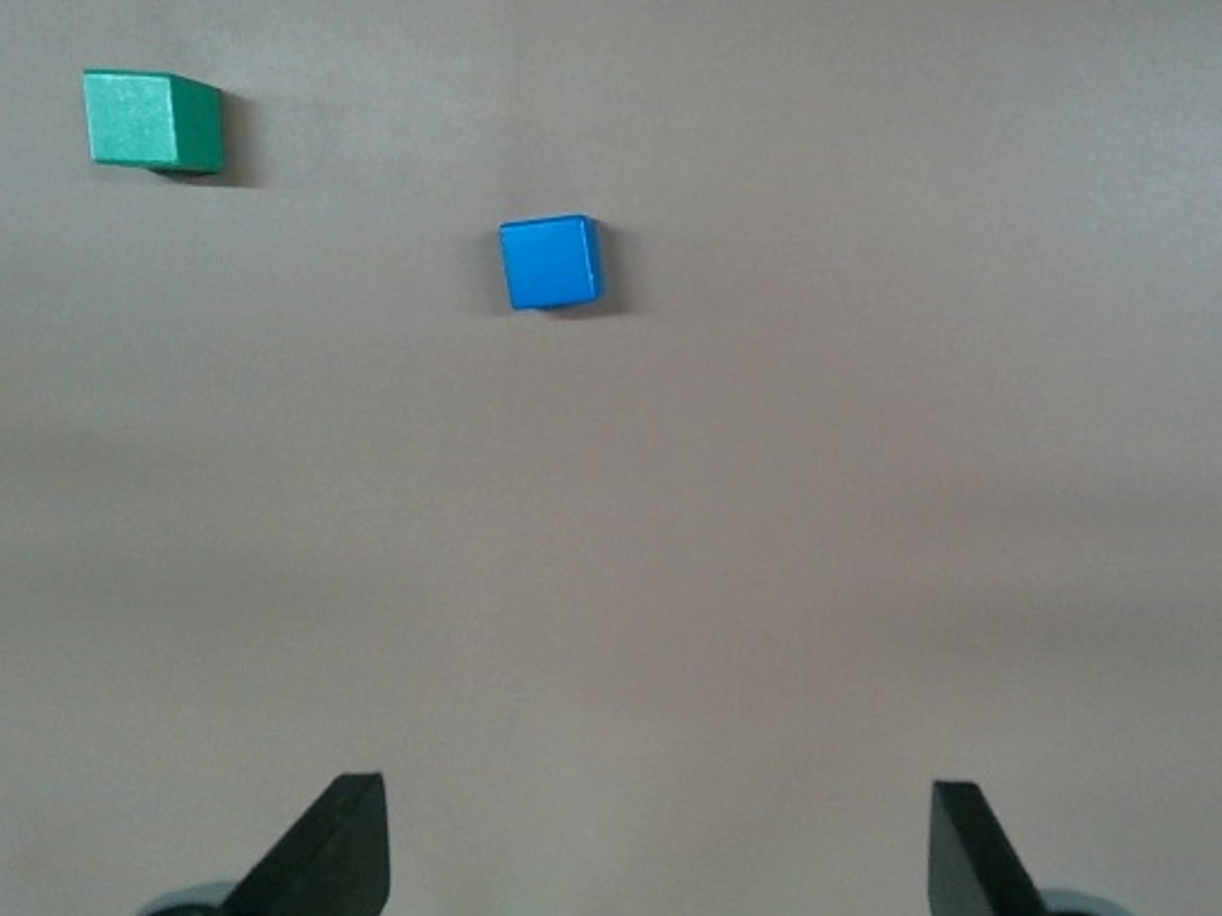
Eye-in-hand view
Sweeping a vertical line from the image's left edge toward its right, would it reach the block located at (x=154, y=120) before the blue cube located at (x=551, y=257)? yes
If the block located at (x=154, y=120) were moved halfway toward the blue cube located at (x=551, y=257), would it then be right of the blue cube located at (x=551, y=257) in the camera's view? no
